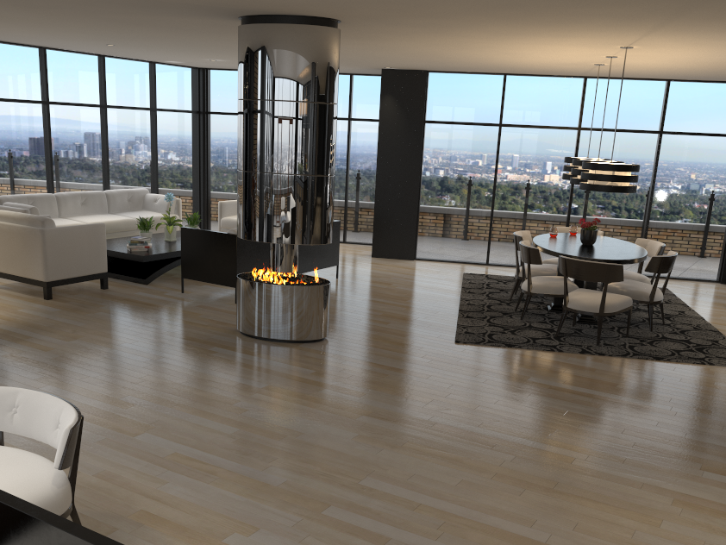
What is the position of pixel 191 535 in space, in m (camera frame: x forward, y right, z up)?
(3.48, -0.81, -1.24)

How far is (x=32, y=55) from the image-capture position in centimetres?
1029

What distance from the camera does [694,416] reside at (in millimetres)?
5443

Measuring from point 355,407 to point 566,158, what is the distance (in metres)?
5.20

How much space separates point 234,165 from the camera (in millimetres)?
13187

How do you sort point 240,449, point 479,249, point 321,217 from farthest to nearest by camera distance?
point 479,249 > point 321,217 > point 240,449

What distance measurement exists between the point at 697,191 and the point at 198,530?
9496 millimetres

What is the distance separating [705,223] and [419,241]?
407 centimetres

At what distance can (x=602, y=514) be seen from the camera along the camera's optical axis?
390 cm

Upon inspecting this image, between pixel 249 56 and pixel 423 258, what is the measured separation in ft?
19.0

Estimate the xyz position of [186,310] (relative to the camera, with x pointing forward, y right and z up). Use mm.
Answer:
(7805, -1814, -397)

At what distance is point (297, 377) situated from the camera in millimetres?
5875

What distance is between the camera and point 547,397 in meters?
5.71

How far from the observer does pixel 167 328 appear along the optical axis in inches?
279

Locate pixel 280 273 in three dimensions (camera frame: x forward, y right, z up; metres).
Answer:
(6.75, -0.73, -0.02)

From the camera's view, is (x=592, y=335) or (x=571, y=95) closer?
(x=592, y=335)

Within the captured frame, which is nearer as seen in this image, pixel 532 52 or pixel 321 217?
pixel 321 217

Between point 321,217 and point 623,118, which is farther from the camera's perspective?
point 623,118

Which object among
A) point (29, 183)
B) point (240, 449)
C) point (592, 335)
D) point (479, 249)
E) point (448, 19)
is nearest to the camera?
point (240, 449)

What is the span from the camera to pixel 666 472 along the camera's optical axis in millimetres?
4473

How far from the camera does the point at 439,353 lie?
6.74 metres

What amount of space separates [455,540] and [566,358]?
139 inches

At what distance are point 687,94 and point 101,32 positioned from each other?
7.62 m
